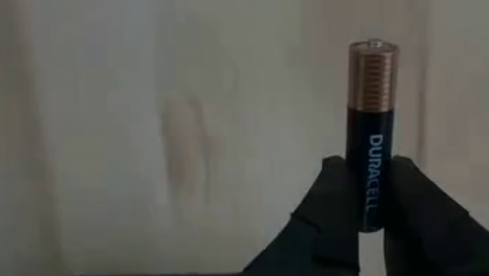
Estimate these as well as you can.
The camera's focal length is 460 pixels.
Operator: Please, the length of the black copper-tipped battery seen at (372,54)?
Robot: It comes to about 38 millimetres.
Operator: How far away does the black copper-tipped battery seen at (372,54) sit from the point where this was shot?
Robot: 87 millimetres.
